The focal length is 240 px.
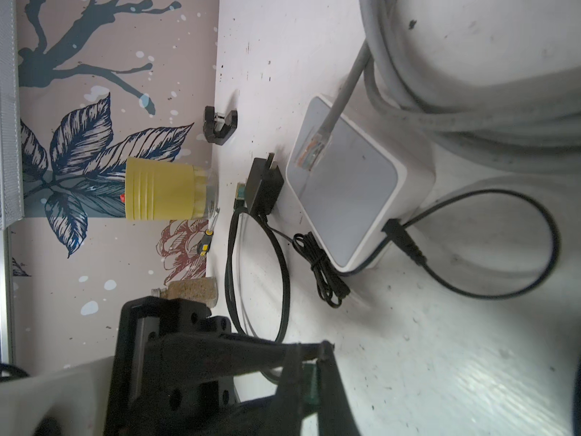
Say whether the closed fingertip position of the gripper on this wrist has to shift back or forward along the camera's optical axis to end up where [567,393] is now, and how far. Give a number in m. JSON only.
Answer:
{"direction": "back", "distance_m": 0.021}

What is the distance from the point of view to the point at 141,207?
47.1 cm

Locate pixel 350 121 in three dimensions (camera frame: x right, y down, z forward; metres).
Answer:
(0.034, -0.051, 0.136)

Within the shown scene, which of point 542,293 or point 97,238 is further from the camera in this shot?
point 97,238

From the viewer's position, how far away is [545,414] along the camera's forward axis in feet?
0.257

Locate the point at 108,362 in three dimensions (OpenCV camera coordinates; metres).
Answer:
(-0.086, 0.064, 0.125)

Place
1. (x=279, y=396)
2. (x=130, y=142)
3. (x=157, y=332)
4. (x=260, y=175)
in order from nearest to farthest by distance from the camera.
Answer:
(x=279, y=396) → (x=157, y=332) → (x=260, y=175) → (x=130, y=142)

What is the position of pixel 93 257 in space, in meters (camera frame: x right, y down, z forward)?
(-0.440, 0.082, 0.591)

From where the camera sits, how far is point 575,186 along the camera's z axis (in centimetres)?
7.2

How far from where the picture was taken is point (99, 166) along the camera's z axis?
564 millimetres

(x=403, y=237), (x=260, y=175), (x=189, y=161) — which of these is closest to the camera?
(x=403, y=237)

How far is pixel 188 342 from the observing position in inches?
4.86

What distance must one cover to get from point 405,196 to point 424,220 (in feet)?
0.063

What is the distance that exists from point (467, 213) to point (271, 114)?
0.793ft

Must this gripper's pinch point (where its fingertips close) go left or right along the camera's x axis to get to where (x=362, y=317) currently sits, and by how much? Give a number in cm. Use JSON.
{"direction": "right", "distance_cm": 4.0}

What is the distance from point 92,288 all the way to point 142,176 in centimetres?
32.4

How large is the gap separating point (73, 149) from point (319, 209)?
2.010 feet

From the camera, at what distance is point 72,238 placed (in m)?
0.569

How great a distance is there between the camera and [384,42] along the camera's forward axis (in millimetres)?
120

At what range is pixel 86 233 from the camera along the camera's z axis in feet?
1.894

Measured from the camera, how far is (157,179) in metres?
0.474

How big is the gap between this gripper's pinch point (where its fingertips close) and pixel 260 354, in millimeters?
36

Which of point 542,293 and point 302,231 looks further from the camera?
point 302,231

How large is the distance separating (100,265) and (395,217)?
69.2 cm

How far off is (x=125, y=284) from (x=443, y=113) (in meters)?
0.730

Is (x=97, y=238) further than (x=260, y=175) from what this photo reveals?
Yes

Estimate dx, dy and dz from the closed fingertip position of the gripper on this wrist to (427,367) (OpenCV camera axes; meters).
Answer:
(0.062, 0.020, 0.022)
